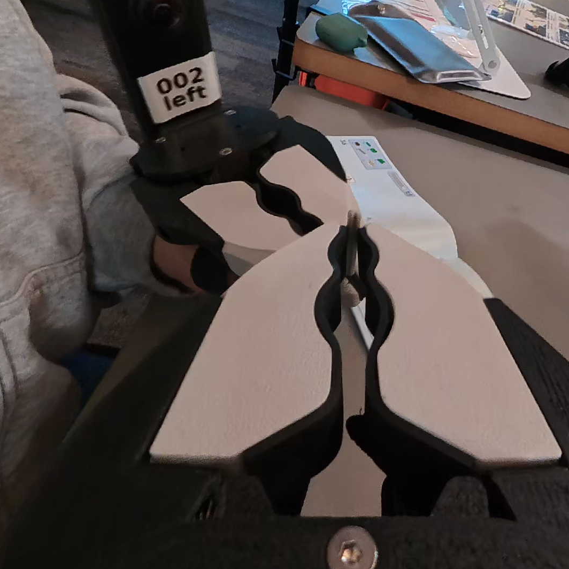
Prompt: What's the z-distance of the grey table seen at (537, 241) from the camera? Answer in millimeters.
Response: That's 402 mm.

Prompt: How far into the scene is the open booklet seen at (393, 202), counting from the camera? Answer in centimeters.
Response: Roughly 39.6 cm from the viewpoint.

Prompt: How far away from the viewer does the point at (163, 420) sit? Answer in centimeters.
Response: Close to 7.6 cm.

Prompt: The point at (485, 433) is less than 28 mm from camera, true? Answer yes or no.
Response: no

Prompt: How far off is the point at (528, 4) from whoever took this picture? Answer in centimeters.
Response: The camera is 86.3 cm from the point at (528, 4).

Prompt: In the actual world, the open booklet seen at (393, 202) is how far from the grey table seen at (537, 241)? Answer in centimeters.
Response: Just about 15.9 cm.

